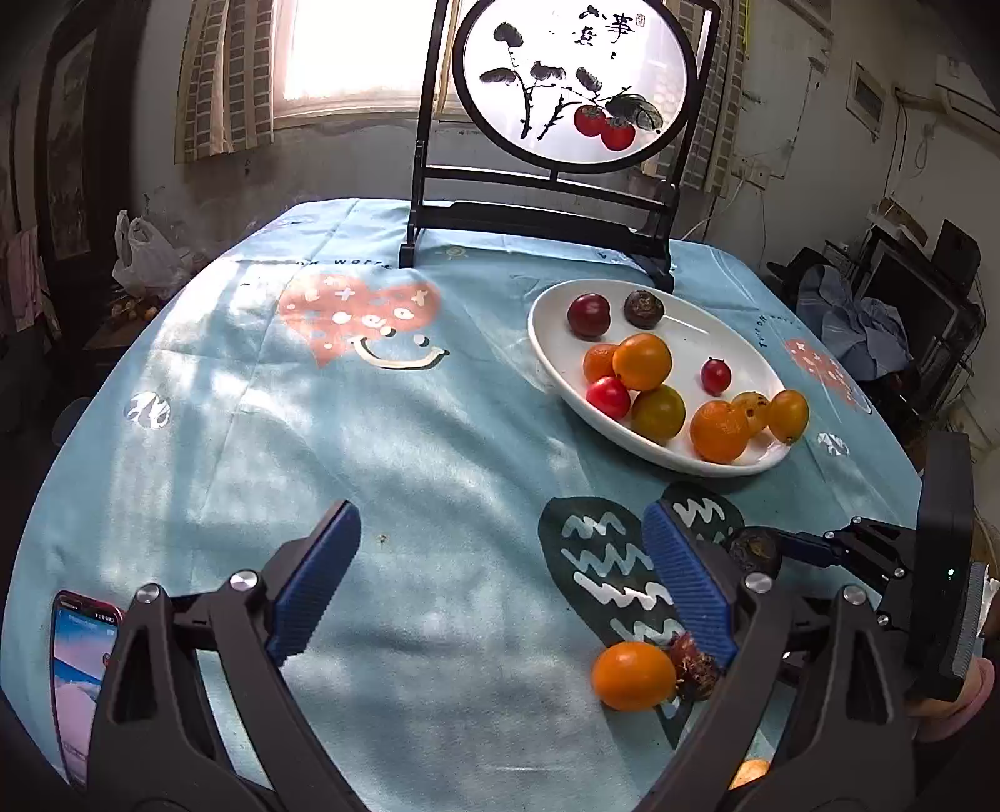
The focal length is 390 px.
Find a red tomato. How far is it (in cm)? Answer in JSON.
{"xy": [609, 396], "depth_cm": 24.8}
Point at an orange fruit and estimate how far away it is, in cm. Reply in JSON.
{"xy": [633, 675], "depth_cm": 12.4}
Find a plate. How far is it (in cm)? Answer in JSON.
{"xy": [692, 333], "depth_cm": 38.1}
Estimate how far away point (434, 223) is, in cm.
45.8
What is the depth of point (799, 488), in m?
0.25
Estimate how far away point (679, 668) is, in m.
0.14
